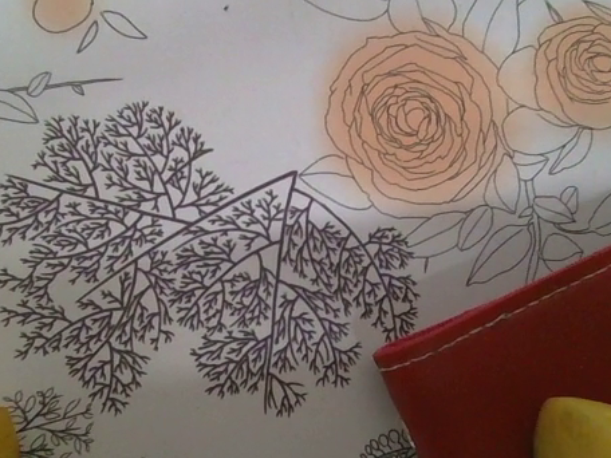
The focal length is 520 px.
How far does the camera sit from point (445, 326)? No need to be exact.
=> 4 inches
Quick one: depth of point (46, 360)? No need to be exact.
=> 4 inches
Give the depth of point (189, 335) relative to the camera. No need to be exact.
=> 4 inches
